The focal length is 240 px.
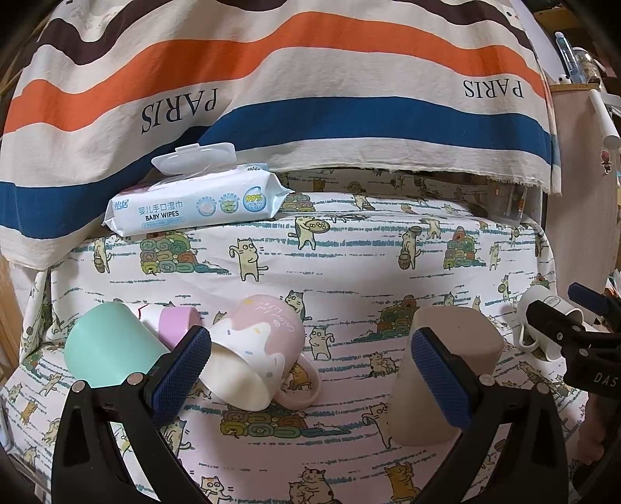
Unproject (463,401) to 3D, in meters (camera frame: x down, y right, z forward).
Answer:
(0.048, 0.052, 0.057)

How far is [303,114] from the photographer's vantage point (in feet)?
0.912

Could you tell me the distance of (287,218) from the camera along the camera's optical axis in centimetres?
26.6

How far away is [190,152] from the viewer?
0.224 m

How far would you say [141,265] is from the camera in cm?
23.3

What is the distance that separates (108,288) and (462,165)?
1.848ft

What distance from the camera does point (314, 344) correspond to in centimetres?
28.3

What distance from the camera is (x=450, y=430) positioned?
0.413 ft

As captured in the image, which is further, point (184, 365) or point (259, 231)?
point (259, 231)

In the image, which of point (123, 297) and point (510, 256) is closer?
point (123, 297)

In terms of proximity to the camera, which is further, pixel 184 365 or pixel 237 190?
pixel 237 190

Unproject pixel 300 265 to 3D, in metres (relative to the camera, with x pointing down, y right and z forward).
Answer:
(0.007, -0.009, 0.265)

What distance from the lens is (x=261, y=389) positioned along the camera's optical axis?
165 millimetres

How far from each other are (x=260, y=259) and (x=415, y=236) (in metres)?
0.192

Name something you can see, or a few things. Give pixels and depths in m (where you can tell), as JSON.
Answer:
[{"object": "mint cup", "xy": [99, 345]}, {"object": "pink-and-white mug", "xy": [260, 353], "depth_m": 0.166}, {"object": "white mug", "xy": [529, 301]}, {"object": "beige cup", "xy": [415, 406], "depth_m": 0.131}, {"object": "small lilac cup", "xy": [179, 326], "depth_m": 0.213}]

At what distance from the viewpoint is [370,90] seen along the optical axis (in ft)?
0.868

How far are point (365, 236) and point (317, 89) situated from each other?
0.207m

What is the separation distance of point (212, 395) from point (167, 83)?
336 mm
